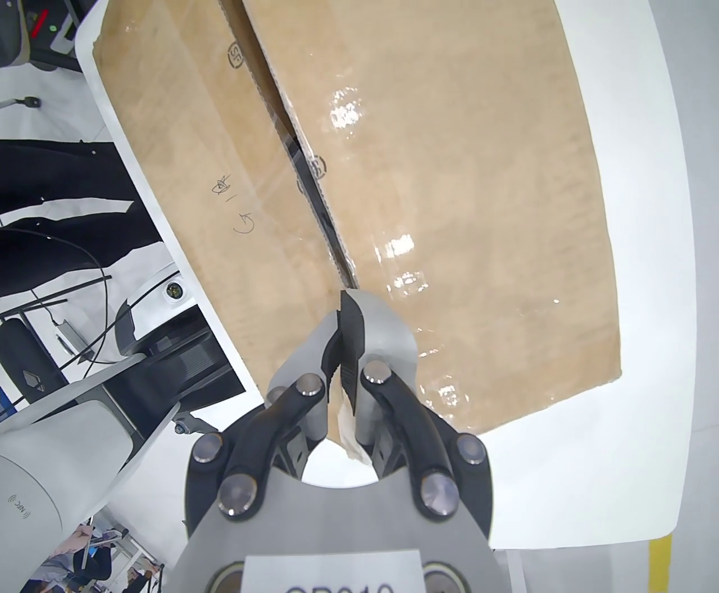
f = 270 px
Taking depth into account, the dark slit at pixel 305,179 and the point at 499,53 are 4.0 inches apart.
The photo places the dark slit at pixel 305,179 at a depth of 5.4 inches.
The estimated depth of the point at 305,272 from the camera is 6.1 inches.
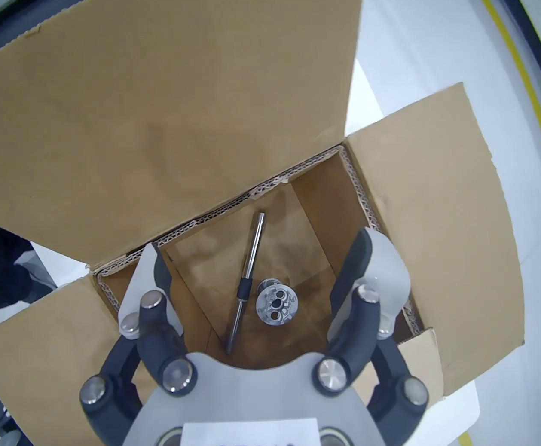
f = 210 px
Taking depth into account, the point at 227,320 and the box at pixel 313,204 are 8.6 inches apart.
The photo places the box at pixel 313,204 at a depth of 11.2 inches.
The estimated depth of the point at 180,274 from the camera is 11.7 inches.
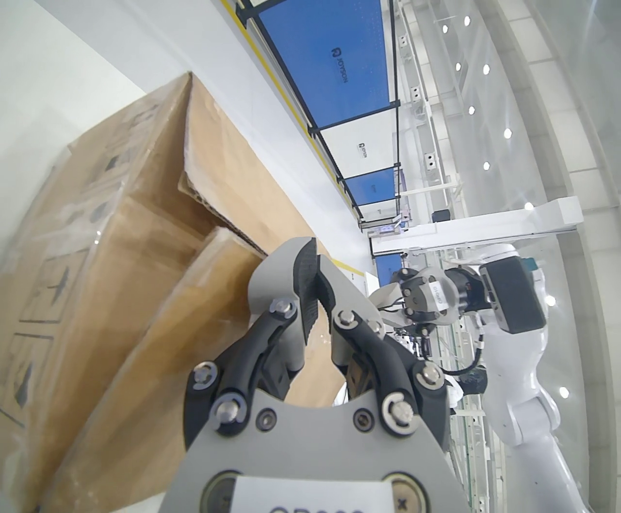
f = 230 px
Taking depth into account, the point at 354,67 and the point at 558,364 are 268.1 inches apart.
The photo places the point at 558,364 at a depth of 179.0 inches.
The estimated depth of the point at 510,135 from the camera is 188.2 inches.
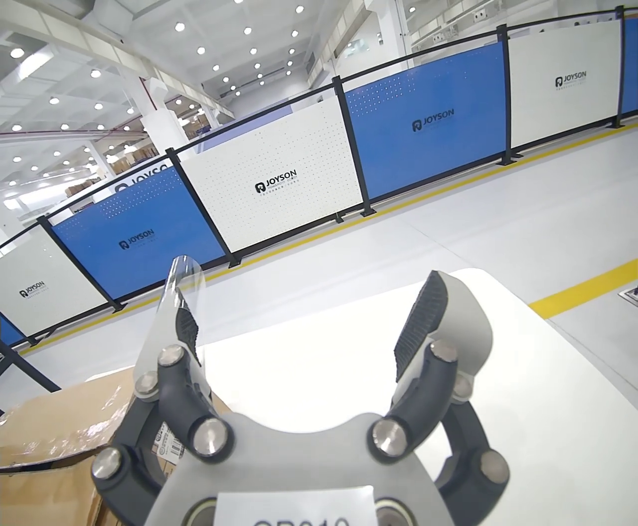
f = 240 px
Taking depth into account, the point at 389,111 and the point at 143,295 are 119.7 inches apart.
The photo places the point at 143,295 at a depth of 101.1 inches.
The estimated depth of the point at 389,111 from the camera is 78.9 inches.
